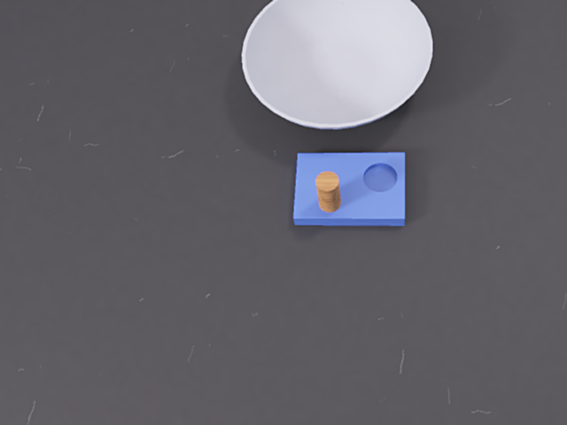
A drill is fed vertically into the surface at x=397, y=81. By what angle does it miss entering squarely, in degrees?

35 degrees

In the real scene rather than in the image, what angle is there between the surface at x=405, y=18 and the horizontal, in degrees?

56 degrees

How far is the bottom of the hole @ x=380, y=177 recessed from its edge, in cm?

0.5 cm

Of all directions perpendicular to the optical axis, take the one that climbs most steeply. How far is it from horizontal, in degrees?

30 degrees

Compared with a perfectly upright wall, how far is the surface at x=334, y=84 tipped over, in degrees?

90 degrees

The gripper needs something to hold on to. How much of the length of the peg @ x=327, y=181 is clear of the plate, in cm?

3.6 cm

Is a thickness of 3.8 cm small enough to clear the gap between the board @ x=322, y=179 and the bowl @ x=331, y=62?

No

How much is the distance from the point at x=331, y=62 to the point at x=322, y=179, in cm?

15.9 cm

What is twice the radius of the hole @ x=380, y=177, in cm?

2.9 cm

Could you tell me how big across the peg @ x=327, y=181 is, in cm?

1.9 cm

